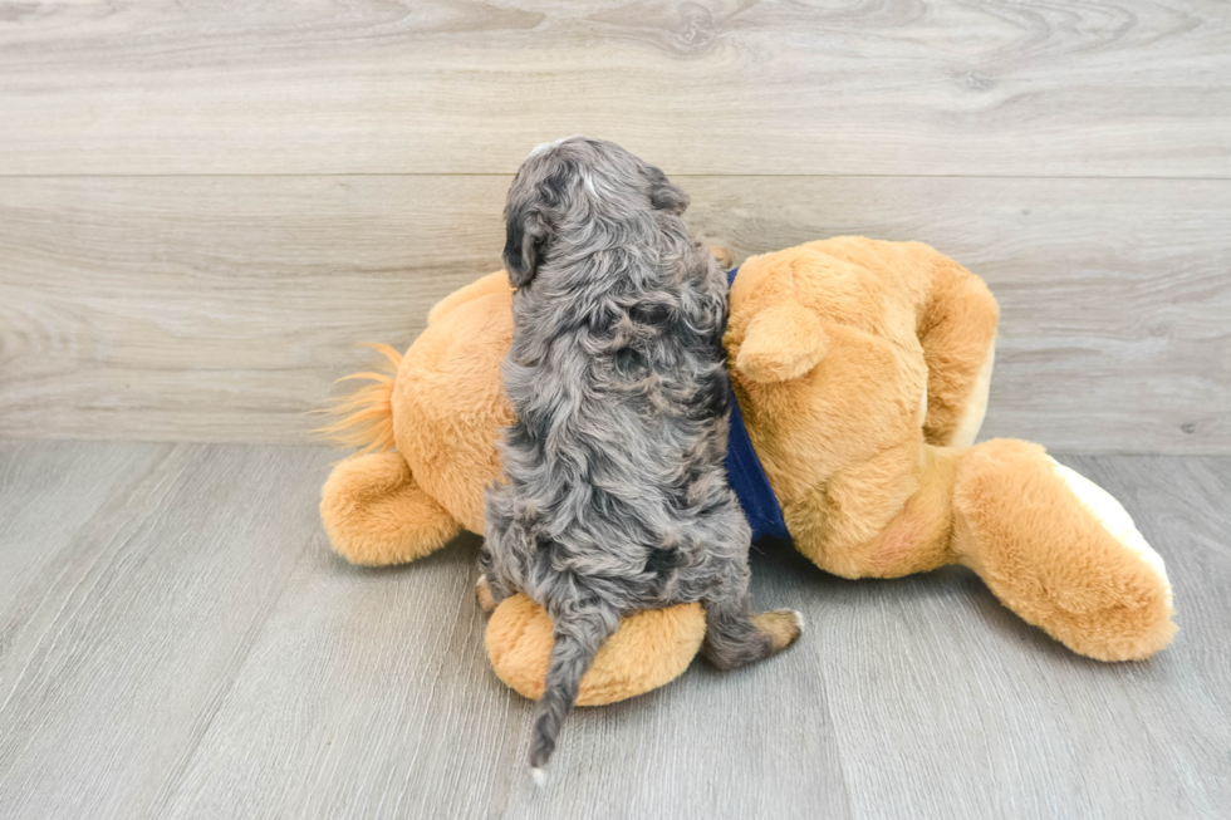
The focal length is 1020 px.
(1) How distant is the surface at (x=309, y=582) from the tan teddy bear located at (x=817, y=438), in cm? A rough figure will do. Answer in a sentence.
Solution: I get 36 cm.
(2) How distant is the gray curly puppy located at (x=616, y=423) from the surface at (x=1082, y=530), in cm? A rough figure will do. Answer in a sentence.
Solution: I get 28 cm.
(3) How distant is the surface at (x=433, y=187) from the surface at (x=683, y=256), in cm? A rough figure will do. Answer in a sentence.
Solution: I get 25 cm.
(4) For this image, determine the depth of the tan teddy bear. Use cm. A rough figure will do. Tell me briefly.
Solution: Approximately 60 cm.
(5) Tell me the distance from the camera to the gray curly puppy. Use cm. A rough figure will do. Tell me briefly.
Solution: Looks like 56 cm.
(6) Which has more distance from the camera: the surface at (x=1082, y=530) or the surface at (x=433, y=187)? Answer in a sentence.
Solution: That would be the surface at (x=433, y=187).
